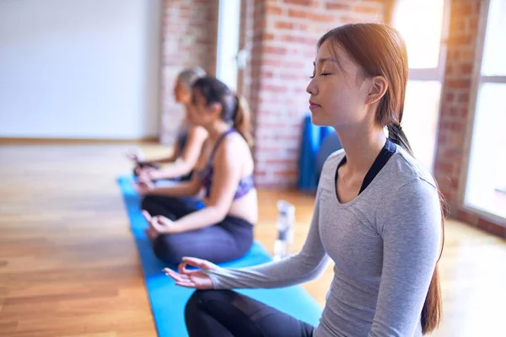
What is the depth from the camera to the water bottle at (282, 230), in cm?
261.9
